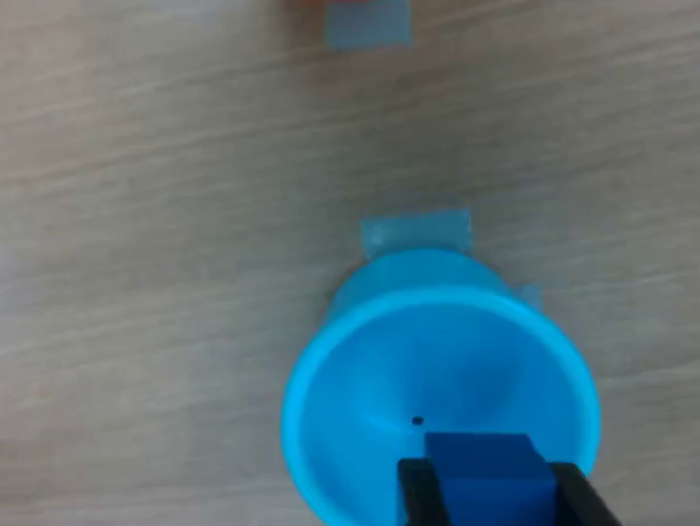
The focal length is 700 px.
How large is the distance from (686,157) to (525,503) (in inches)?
6.97

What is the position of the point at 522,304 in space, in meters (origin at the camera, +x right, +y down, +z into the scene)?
(0.052, 0.013, 0.212)

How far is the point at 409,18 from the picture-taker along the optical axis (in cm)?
25.8

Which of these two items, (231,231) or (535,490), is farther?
(231,231)

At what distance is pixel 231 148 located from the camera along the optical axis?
27.4 cm

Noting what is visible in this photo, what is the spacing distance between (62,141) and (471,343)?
0.597 ft

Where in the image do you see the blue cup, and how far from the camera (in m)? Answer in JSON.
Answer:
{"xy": [437, 388], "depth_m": 0.298}

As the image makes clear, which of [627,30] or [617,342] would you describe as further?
[617,342]

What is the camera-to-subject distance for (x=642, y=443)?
0.304m

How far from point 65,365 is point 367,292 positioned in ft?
0.501

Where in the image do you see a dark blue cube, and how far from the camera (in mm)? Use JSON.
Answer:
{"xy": [483, 481], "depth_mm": 146}

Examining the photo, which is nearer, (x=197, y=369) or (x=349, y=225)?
(x=349, y=225)

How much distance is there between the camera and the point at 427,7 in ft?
0.843

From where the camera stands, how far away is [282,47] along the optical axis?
0.263m

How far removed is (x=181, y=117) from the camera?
0.891 ft

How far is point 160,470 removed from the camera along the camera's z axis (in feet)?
1.041

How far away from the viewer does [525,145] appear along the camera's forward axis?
0.270 metres

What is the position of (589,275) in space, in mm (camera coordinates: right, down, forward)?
(96, 5, 283)

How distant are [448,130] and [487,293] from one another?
0.272ft
